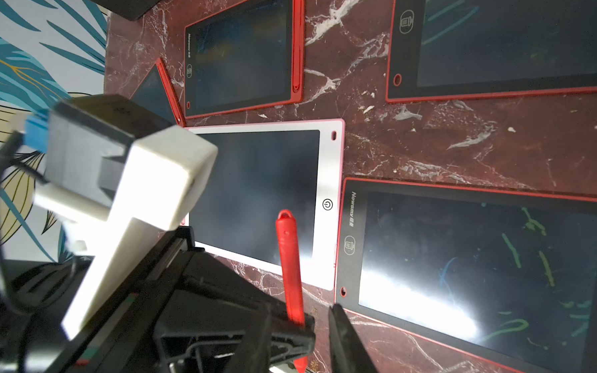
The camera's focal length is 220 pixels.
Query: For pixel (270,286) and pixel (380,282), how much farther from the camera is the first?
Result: 2.8 in
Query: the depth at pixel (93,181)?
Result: 3.0 in
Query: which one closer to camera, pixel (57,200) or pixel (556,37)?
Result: pixel (57,200)
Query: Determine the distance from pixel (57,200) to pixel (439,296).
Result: 11.0 in
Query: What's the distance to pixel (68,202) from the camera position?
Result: 3.2 in
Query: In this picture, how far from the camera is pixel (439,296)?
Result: 8.5 in
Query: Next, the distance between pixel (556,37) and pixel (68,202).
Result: 12.7 in
